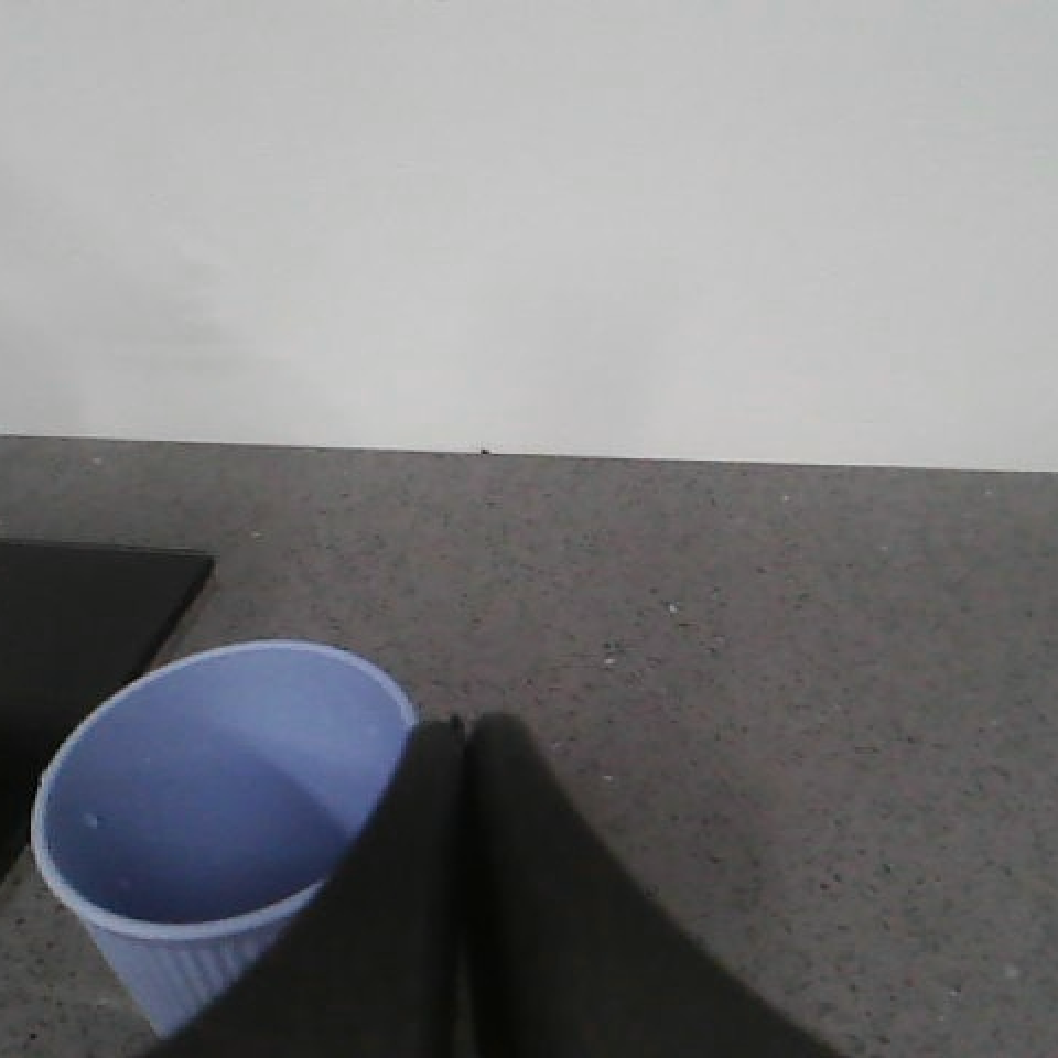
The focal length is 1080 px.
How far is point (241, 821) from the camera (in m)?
0.280
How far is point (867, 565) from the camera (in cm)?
44.0
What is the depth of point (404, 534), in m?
0.486
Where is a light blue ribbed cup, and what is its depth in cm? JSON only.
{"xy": [199, 805], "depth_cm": 27.3}
